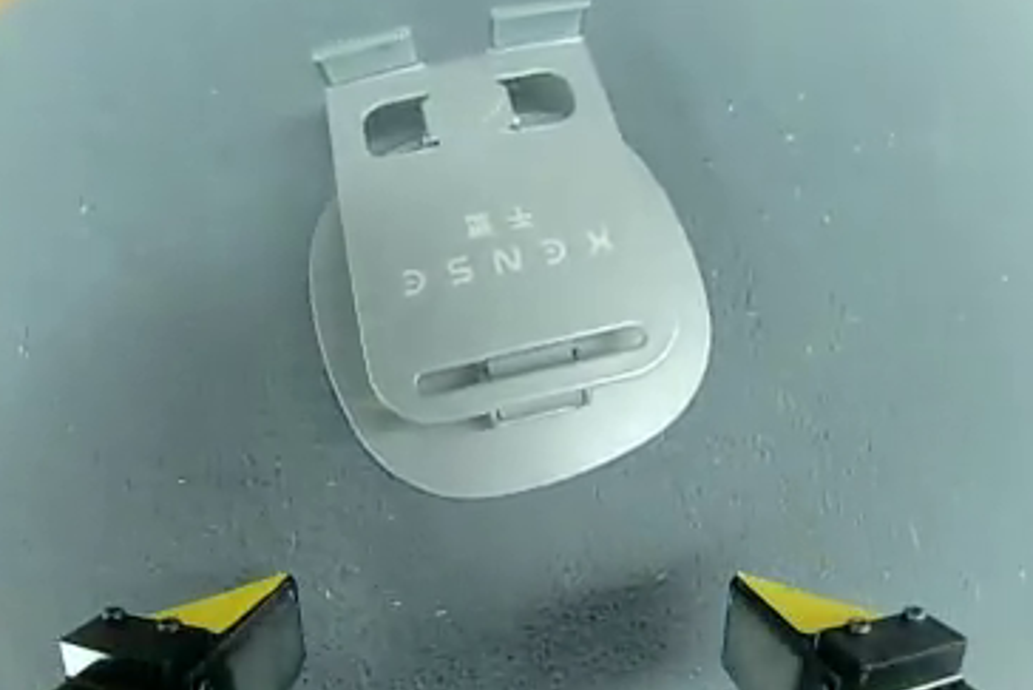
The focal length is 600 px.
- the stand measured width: 0.09 m
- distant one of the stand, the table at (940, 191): the table
